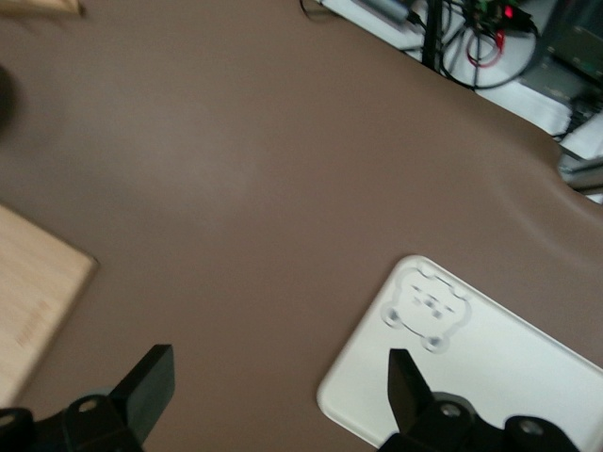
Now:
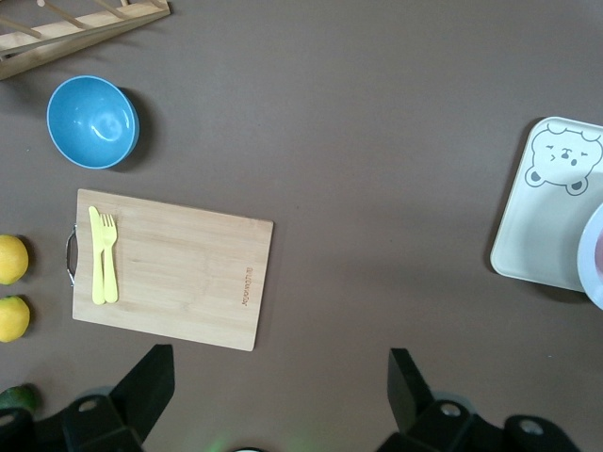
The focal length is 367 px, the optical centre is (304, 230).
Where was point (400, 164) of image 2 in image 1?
[254, 248]
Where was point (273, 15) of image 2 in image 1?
[180, 57]
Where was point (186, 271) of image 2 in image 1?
out of view
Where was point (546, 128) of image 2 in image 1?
[416, 267]
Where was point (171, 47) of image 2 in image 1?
[68, 46]
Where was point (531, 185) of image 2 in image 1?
[386, 322]
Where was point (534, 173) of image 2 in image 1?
[392, 310]
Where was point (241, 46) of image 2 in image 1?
[137, 72]
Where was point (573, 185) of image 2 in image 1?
[429, 339]
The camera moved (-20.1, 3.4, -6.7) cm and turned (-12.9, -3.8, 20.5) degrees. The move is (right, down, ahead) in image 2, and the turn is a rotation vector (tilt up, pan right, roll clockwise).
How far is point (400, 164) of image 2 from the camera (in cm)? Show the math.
Match in image 1: (254, 248)
Lens distortion: small
Without the rotation = (254, 248) rotated by (12.9, 3.8, -20.5) degrees = (273, 179)
Parallax in x = 273 - 400 = -127 px
Pixels from centre = 273 - 304 = -31 px
Depth = (focal length × move right - pixels from centre × move ahead) / parallax = (367 × (-20.1) - (-31) × (-6.7)) / (-127) = (-7376.7 - 207.7) / (-127) = -7584.4 / (-127) = 59.7 cm
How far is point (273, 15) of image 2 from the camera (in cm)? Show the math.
Match in image 1: (180, 57)
Lens distortion: small
Without the rotation = (180, 57) rotated by (12.9, 3.8, -20.5) degrees = (119, 10)
Parallax in x = 119 - 273 = -154 px
Pixels from centre = 119 - 304 = -185 px
Depth = (focal length × move right - pixels from centre × move ahead) / parallax = (367 × (-20.1) - (-185) × (-6.7)) / (-154) = (-7376.7 - 1239.5) / (-154) = -8616.2 / (-154) = 55.9 cm
